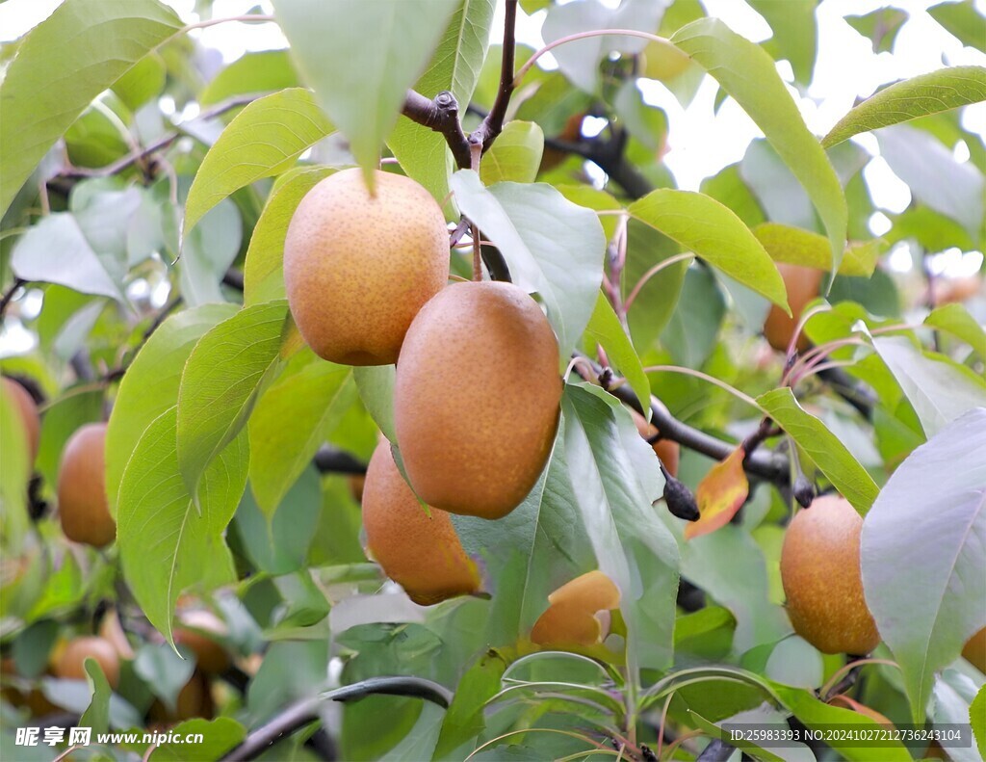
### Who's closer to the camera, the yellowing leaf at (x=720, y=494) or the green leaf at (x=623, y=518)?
the green leaf

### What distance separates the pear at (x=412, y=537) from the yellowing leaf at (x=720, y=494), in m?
about 0.153 meters

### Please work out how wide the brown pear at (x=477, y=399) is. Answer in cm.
about 5.5 centimeters

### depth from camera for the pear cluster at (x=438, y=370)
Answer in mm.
about 492 millimeters

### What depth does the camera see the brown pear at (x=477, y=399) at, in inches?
about 19.3 inches

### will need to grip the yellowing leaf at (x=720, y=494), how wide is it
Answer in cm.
about 2.1 centimeters

